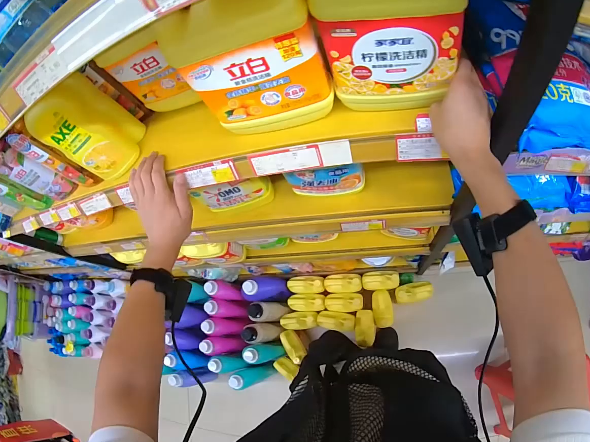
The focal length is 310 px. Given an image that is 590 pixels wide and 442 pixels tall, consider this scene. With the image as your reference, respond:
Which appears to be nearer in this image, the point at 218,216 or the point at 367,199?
the point at 367,199

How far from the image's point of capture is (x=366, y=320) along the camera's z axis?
3.647 ft

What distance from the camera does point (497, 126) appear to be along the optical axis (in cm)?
28.7

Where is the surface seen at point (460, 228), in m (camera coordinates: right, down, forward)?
(0.188, 0.005, 0.320)

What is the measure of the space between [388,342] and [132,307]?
111.6 cm

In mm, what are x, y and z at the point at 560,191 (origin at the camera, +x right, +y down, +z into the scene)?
(564, -80, 482)

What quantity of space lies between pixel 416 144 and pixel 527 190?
354mm

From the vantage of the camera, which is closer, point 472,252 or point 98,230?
point 472,252

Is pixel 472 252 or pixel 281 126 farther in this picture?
pixel 281 126

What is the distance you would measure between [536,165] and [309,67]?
0.34 m

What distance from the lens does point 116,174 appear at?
0.46 meters

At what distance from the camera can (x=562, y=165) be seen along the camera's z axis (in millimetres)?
333

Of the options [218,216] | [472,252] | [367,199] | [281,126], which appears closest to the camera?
[472,252]

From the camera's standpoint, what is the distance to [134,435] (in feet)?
0.70

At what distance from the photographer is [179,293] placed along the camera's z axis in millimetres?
437

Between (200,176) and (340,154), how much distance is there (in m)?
0.20

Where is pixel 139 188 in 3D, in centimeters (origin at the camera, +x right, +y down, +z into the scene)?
(-23.3, -5.3, 42.5)

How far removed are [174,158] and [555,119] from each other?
518 mm

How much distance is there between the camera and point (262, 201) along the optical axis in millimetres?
643

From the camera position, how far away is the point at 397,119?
1.154ft

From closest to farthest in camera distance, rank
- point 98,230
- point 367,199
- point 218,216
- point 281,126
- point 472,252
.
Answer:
point 472,252 < point 281,126 < point 367,199 < point 218,216 < point 98,230

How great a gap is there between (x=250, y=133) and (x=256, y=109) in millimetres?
38

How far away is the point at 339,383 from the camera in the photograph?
376 millimetres
